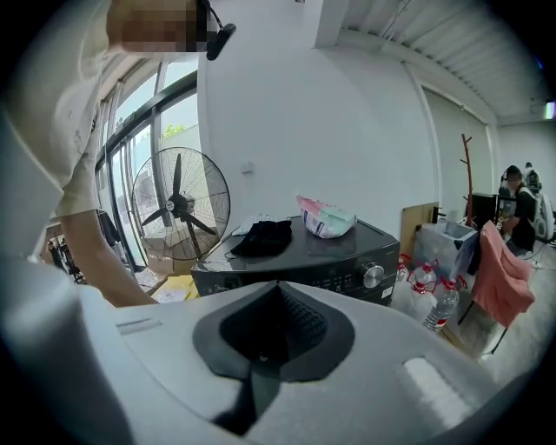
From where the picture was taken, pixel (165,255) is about ninety-seven centimetres away.
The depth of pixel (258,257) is thirty-four centimetres.
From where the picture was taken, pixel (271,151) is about ninety-two centimetres away.
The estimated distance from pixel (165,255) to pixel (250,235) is one hundred ten centimetres.
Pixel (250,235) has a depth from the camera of forty-eight centimetres.
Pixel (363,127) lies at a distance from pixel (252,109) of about eighty-nine centimetres.
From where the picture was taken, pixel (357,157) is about eighty-eight centimetres away.
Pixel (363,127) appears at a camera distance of eighty-two centimetres.
